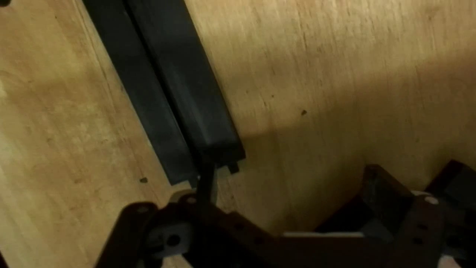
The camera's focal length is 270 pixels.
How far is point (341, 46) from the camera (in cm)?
20.5
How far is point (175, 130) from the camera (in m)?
0.207
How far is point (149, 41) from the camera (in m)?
0.196
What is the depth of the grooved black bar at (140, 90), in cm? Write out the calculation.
Actual size ≈ 2.5 cm
Edges: (128, 96), (159, 81)
Size in pixels = √((159 - 128)² + (96 - 81)²) = 34 px
Distance = focal length · actual size / size in pixels = 270 · 2.5 / 34 = 19.9 cm
